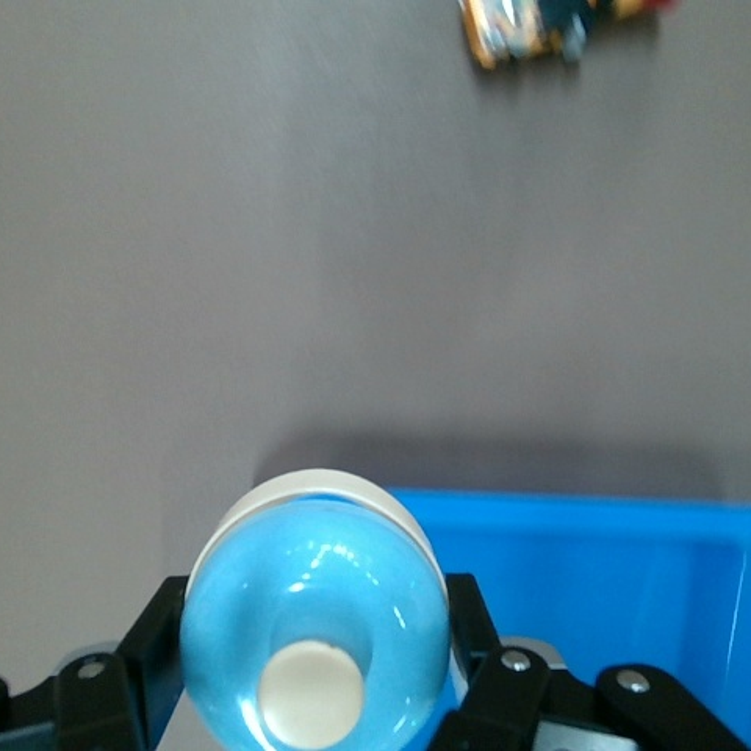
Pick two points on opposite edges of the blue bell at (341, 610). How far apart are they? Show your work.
Actual size ≈ 5.7 cm
Edge pixels: (183, 610), (449, 610)
Size in the image = 449 - 183 = 266 px
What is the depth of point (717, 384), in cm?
27.2
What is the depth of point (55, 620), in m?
0.310
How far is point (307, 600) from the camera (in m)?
0.118
